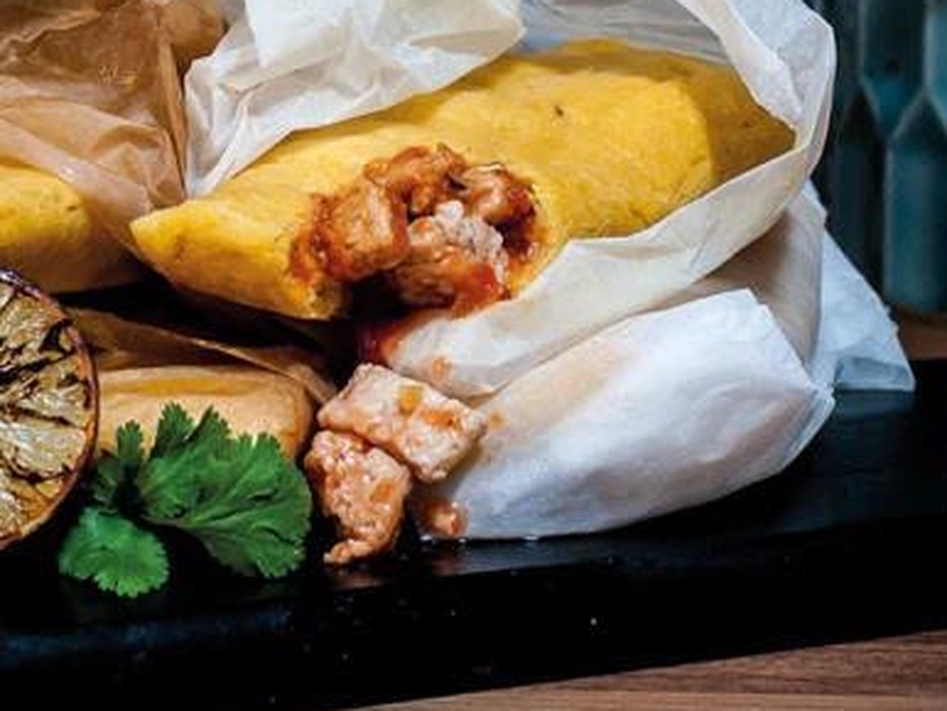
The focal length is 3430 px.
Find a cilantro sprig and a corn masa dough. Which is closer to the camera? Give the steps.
Cilantro sprig: pixel (187, 503), depth ≈ 57.6 cm
Corn masa dough: pixel (496, 114), depth ≈ 64.7 cm
Compare the depths: 57.6 < 64.7
Answer: cilantro sprig
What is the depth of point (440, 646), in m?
0.566
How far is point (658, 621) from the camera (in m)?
0.577
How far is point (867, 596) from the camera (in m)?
0.591
